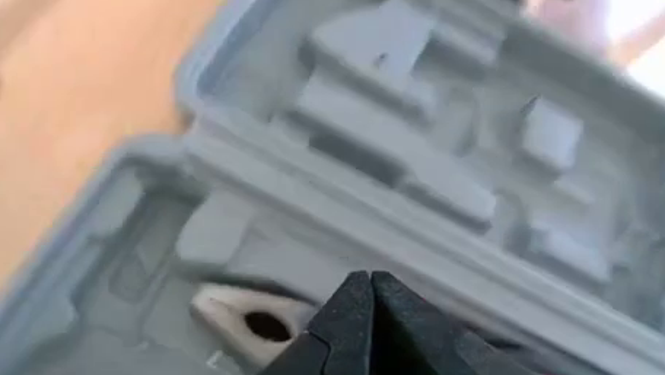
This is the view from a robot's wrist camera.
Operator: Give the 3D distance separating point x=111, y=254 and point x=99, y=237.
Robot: 7 mm
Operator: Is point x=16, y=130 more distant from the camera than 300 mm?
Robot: no
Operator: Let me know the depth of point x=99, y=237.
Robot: 133 mm
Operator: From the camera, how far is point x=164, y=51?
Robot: 175 mm
